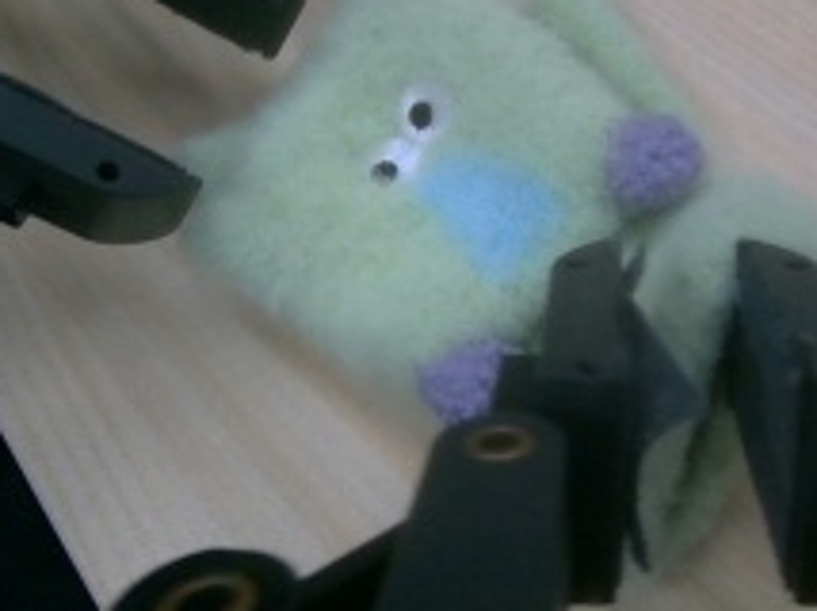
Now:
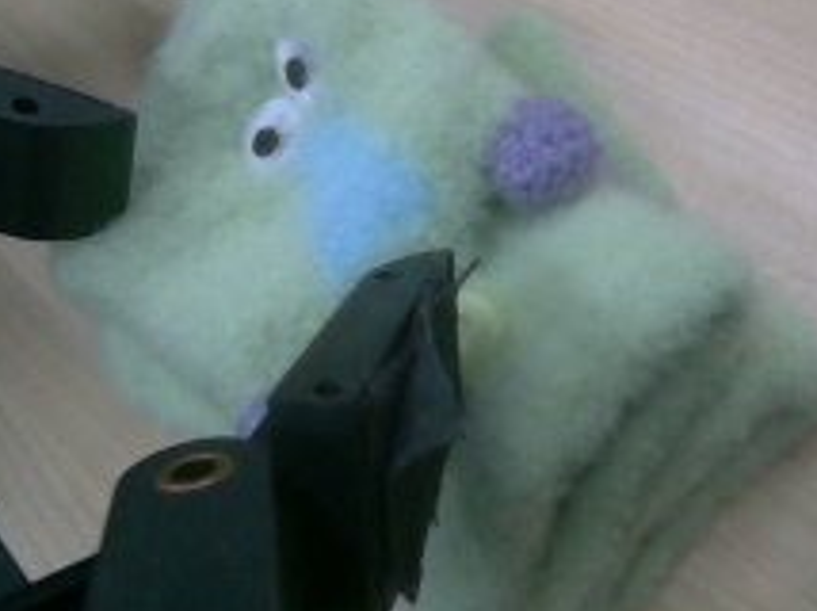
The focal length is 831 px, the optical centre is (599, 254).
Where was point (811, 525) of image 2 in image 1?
out of view
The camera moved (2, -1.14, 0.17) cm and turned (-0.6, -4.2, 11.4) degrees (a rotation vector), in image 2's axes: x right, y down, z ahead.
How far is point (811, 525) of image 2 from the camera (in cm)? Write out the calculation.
In image 1: out of view, so can't triangulate
Depth by eye: about 11.6 cm
